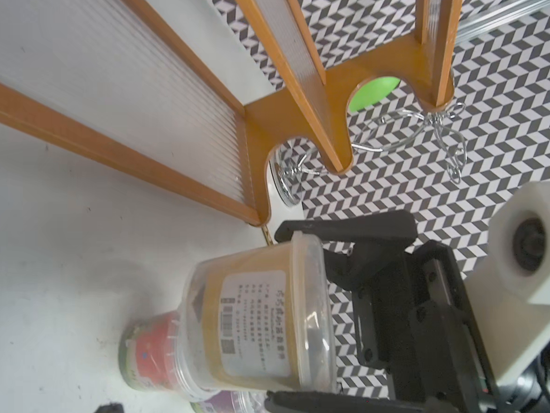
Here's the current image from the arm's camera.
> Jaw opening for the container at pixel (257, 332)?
72 millimeters.
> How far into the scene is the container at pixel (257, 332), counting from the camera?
137 millimeters.
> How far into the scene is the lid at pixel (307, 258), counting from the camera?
145 millimeters.
